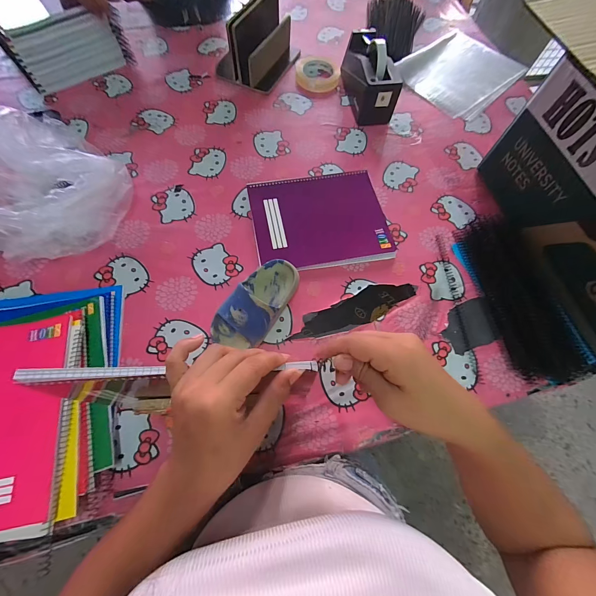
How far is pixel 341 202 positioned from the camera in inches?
22.52

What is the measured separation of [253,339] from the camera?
44.1 cm

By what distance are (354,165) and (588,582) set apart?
0.654 m

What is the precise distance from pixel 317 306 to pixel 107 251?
38.1 centimetres

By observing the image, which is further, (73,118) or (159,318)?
(73,118)

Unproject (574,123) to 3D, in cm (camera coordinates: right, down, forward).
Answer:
(41.8, -26.4, 43.9)

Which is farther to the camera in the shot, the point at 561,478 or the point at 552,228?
the point at 561,478

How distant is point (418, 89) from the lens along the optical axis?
2.415 ft

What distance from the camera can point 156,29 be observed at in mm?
791

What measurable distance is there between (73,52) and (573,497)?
2.194 meters

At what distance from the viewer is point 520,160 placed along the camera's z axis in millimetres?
531

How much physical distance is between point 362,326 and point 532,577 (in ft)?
1.045

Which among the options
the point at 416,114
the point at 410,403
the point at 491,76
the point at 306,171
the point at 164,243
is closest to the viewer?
the point at 410,403

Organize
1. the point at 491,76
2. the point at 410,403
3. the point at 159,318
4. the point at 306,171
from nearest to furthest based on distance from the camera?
the point at 410,403 → the point at 159,318 → the point at 306,171 → the point at 491,76

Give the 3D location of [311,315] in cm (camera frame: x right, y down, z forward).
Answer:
(2.3, 2.9, 48.9)

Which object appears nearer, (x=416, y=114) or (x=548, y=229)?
(x=548, y=229)

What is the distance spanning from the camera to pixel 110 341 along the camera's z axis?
443mm

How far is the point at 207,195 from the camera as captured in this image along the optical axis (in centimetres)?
57.6

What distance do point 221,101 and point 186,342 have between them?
0.670 m

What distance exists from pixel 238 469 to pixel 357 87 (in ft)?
2.479

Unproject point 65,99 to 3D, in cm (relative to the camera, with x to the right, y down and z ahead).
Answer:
(-53.8, -45.9, 67.2)

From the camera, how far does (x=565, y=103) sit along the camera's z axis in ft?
1.456

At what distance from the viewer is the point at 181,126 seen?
0.648 m
